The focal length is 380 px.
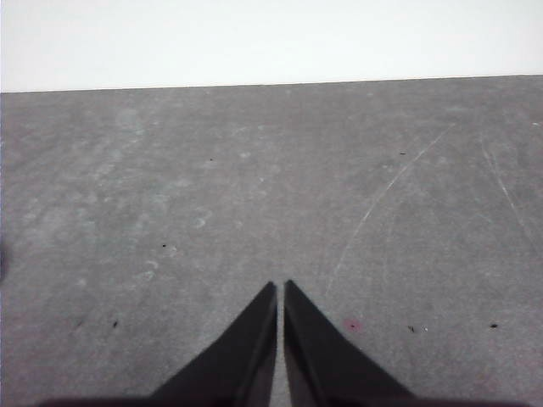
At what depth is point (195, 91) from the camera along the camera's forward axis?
0.680 metres

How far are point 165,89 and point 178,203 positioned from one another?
388 mm

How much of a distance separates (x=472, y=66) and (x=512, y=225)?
461mm

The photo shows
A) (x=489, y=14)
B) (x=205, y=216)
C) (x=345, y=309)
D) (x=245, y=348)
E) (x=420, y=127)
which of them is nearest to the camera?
(x=245, y=348)

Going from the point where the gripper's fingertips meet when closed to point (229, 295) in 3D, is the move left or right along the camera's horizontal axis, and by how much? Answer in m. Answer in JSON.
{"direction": "left", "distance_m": 0.037}

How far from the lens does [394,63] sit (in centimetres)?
68.2

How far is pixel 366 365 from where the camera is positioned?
0.076 meters

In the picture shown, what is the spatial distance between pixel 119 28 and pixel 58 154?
0.919 ft

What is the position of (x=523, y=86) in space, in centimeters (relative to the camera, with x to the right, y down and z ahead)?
(41.4, -19.6, 65.0)

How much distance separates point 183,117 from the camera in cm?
57.8

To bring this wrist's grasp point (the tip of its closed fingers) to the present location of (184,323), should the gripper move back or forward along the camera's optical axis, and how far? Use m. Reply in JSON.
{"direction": "forward", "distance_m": 0.137}

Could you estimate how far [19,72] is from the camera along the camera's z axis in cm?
67.5

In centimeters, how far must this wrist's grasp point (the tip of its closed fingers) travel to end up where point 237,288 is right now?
16.9

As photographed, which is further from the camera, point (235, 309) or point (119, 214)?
point (119, 214)

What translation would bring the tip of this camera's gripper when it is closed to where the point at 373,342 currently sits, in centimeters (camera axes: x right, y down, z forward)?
(5.9, 5.9, 12.0)

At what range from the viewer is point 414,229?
338mm

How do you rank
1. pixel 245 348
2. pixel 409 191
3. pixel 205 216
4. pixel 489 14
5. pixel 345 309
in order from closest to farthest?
pixel 245 348, pixel 345 309, pixel 205 216, pixel 409 191, pixel 489 14

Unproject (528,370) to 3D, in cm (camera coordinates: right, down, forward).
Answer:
(14.6, 9.8, 22.4)

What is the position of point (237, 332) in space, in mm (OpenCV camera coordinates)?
(-9, 30, 89)

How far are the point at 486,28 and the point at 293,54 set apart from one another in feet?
1.085

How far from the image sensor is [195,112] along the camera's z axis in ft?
1.949

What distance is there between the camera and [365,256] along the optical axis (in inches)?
12.24

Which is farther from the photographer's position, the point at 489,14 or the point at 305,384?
the point at 489,14

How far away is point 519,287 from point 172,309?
249 millimetres

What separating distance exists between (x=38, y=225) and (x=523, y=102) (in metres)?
0.668

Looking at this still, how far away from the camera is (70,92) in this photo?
695 millimetres
